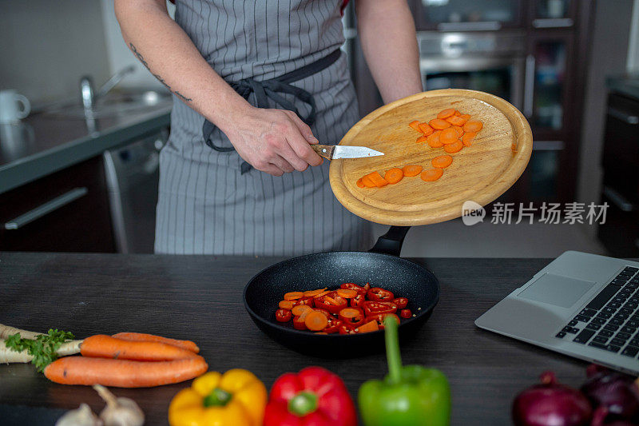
How far does the whole carrot at (123, 371) extend at its longest? Give it in inches. 7 in
Now determine: the round wooden board at (402, 149) or the whole carrot at (123, 371), which is farther from the camera? The round wooden board
From the camera, how far is the kitchen knife? Give it in inches. 49 in
